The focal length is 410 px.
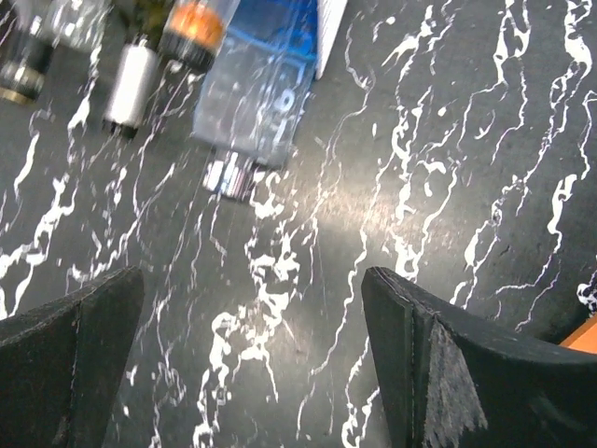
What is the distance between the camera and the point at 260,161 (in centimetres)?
32.6

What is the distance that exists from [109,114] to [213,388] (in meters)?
0.25

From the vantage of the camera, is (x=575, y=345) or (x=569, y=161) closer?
(x=575, y=345)

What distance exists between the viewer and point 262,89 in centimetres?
31.6

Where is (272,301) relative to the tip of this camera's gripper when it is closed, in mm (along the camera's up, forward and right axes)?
(-50, 211, -7)

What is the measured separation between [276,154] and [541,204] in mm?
230

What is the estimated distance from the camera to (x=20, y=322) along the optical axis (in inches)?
3.39

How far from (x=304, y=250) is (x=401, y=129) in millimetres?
135

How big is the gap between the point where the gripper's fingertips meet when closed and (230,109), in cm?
19.3

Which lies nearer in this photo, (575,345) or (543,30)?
(575,345)

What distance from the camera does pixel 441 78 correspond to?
35.5 centimetres

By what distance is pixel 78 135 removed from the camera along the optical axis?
0.36 metres

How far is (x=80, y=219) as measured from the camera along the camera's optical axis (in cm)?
36.1

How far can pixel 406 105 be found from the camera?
1.168 ft

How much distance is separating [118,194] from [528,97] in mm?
369

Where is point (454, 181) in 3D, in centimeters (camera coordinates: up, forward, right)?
(3.7, 35.6, 13.4)

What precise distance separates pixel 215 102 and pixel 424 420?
0.866ft

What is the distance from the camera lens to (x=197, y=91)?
0.36 metres

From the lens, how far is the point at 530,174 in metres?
0.35

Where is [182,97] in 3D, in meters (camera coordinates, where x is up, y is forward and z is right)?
(0.114, 0.359, -0.105)

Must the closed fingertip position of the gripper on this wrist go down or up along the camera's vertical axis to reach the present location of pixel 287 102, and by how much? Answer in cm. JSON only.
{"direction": "up", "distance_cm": 11.8}

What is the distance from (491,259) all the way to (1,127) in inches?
18.12

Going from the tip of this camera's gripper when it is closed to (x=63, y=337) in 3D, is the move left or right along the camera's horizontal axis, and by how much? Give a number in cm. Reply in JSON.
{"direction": "left", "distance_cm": 3.7}

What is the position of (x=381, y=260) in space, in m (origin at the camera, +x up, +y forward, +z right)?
(-0.032, 0.358, 0.072)
